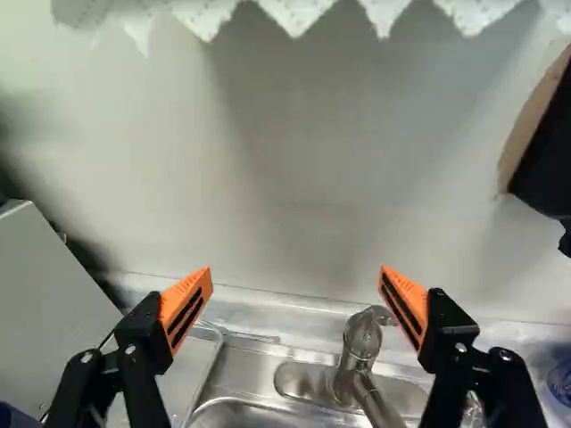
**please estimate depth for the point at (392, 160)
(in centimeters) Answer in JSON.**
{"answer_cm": 24.7}

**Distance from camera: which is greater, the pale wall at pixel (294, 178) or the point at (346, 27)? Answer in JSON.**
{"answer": "pale wall at pixel (294, 178)"}

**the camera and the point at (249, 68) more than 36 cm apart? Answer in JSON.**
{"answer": false}

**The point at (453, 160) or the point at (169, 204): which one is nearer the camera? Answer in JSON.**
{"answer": "point at (453, 160)"}

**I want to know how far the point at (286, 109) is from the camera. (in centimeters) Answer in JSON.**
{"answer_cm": 23.5}

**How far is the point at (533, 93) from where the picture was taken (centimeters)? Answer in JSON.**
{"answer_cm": 18.8}

